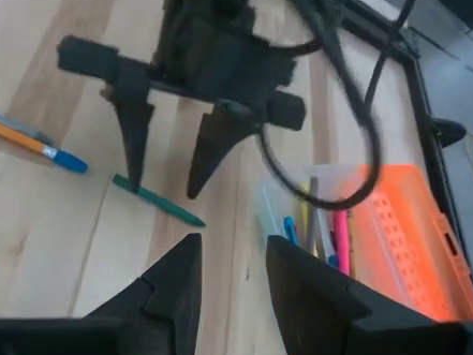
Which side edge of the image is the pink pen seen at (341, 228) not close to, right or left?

left

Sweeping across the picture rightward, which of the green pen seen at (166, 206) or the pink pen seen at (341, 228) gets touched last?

the pink pen

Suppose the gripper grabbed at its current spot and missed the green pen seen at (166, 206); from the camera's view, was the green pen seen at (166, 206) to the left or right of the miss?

left

